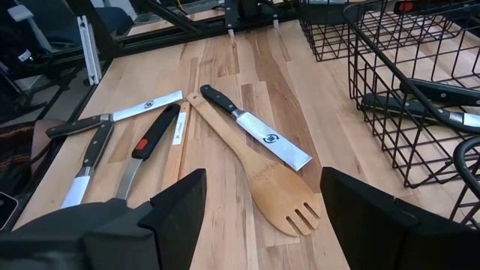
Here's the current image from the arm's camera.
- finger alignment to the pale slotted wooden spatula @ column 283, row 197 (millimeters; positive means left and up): -33, -104
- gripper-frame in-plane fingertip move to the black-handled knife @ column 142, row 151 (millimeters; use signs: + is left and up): 152, -83
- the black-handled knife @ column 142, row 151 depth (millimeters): 336
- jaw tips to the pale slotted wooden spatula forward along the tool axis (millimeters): 134
